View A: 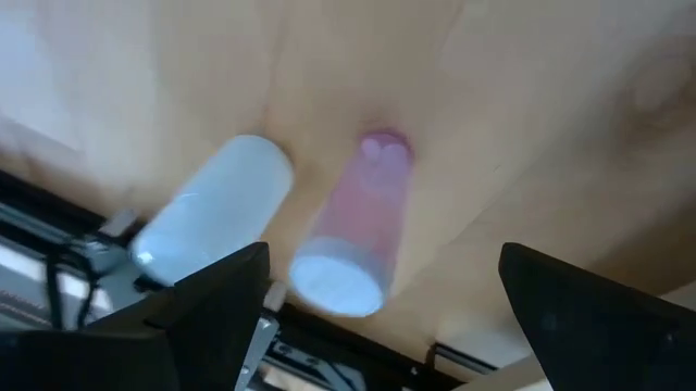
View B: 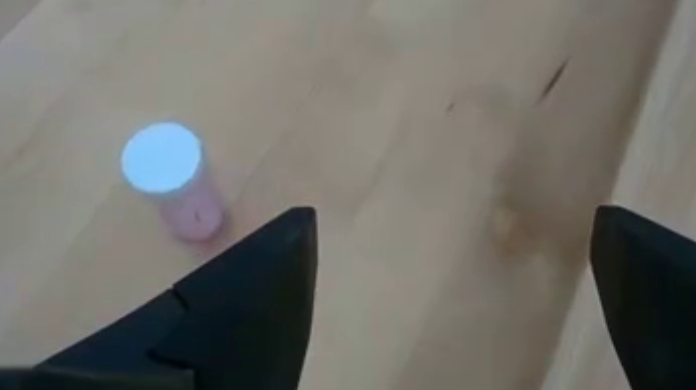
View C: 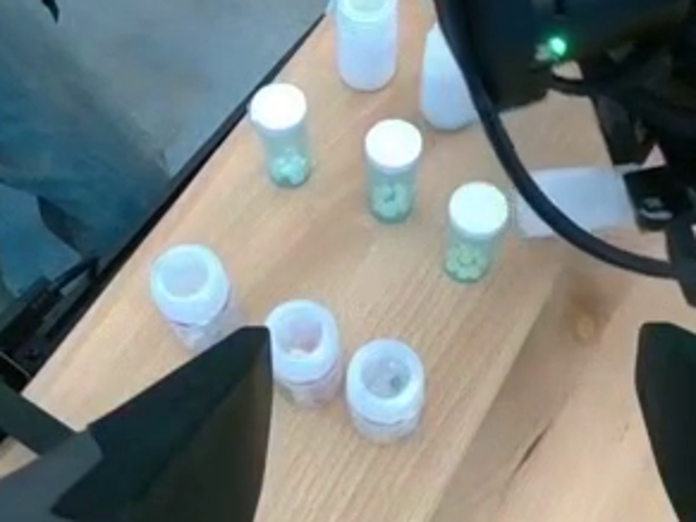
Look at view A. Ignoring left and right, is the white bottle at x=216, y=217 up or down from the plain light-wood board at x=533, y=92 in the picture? Down
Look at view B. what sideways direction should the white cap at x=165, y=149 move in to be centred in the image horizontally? Right
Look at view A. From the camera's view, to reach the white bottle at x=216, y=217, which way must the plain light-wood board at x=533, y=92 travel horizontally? Left
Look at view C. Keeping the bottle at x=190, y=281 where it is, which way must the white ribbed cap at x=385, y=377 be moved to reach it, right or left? Left
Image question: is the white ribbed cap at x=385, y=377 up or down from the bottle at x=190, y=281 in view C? Down
